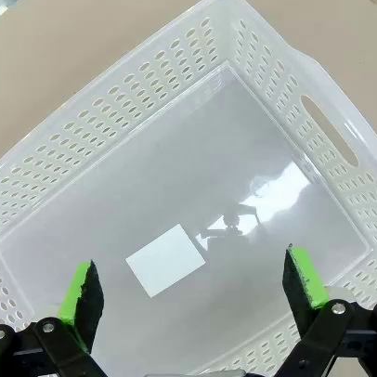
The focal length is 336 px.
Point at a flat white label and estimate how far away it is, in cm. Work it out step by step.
Location: (166, 259)
Opposite edges: (152, 241), (179, 281)
Apparent size = √((179 − 152)² + (281 − 241)²) = 48 px
Physical size ≈ 3.5 cm
Distance = focal length × physical size / apparent size = 336 × 3.5 / 48 = 24.5 cm
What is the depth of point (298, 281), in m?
0.111
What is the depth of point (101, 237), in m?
0.250
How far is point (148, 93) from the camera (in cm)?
23.3
